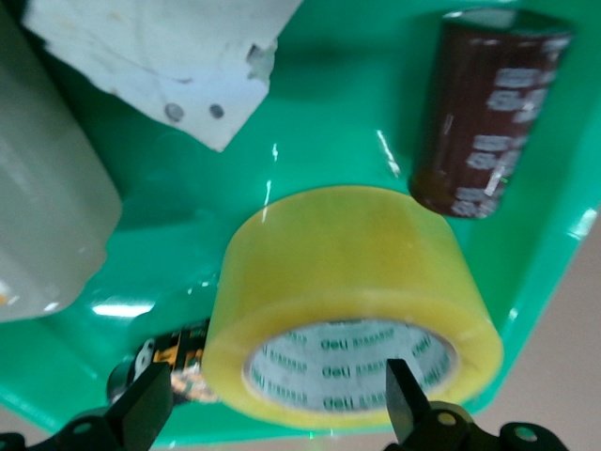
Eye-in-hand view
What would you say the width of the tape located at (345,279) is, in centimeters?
9.2 centimeters
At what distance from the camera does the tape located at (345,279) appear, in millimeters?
105 millimeters
